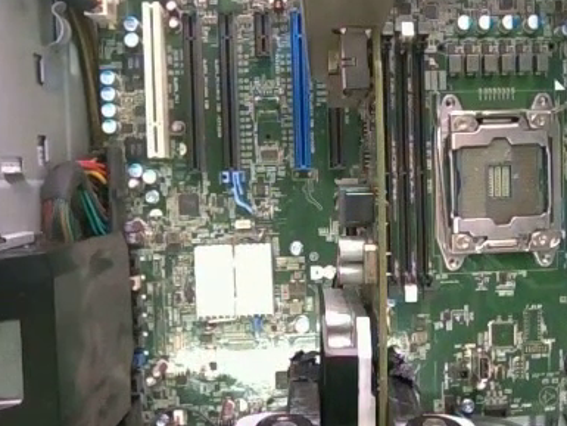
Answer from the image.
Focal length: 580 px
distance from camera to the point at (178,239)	34 cm.
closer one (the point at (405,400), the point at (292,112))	The point at (405,400).
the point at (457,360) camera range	34 cm.
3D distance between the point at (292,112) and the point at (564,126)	16 cm.
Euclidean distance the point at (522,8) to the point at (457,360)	21 cm.
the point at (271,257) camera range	34 cm.
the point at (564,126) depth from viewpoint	33 cm.
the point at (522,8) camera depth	33 cm.
